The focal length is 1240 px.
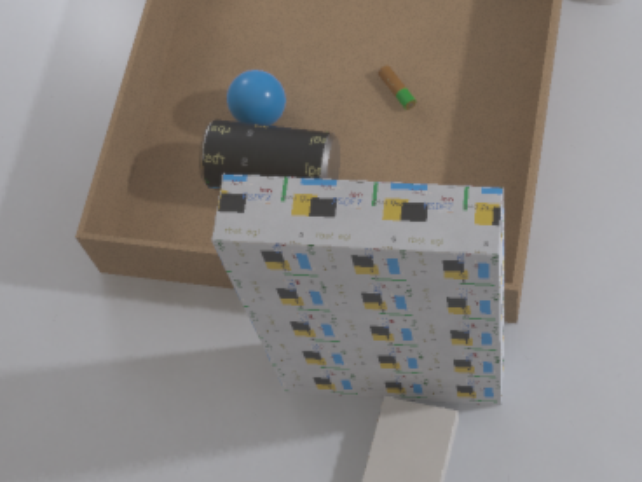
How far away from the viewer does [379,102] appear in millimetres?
1259

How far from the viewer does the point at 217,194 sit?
123.6 centimetres

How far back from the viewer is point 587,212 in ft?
3.860

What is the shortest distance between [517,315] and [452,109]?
24.0 centimetres

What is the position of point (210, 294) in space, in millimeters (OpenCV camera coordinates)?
(-103, 51, 1192)

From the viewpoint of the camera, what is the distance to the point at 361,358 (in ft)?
3.394

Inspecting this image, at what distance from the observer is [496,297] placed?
0.890m

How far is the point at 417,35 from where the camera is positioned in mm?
1289

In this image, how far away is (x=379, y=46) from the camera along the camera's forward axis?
128.9cm

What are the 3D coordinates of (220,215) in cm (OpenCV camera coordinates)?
(-6.8, -1.7, 87.0)

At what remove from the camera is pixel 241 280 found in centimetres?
91.7

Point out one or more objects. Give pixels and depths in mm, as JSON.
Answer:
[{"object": "box", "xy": [407, 467], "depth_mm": 1062}, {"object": "can", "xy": [266, 152], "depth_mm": 1174}, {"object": "ball", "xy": [255, 98], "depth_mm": 1217}]
